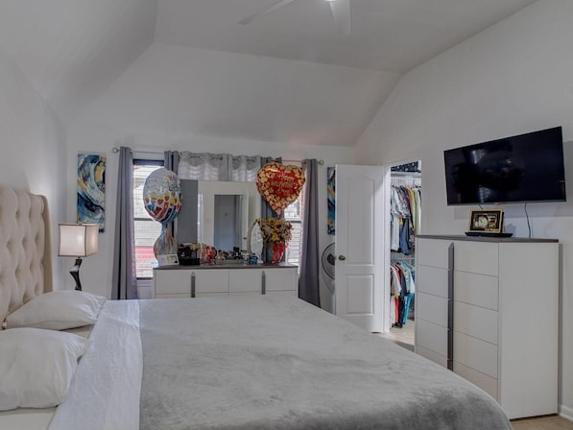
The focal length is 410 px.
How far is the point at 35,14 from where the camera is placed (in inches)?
81.5

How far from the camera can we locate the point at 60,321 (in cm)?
208

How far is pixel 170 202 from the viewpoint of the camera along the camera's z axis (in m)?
4.36

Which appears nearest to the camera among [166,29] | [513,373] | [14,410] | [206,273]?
[14,410]

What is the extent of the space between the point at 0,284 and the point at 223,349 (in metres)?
1.18

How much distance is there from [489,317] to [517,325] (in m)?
0.18

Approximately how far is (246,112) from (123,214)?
1788mm

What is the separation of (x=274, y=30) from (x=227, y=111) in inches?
51.7

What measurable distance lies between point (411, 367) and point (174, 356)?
3.31ft

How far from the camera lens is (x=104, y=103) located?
14.4 ft

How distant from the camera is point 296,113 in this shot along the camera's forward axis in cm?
488

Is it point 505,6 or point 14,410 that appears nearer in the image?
point 14,410

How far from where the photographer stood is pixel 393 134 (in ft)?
15.6

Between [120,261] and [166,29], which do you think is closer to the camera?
[166,29]

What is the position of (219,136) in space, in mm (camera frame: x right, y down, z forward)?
(-820, -954, 4977)

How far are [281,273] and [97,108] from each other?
270cm

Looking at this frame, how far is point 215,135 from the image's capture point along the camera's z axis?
16.3 feet

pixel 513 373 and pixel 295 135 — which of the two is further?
pixel 295 135

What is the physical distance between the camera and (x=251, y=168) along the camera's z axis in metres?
5.02

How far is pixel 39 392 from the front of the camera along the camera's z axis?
1.28 metres

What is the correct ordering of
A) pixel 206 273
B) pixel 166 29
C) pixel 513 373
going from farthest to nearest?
pixel 206 273 > pixel 166 29 > pixel 513 373

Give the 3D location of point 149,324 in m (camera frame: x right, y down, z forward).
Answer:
(-0.78, 0.63, 2.33)

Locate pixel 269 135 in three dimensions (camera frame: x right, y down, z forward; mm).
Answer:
(-216, -989, 5101)
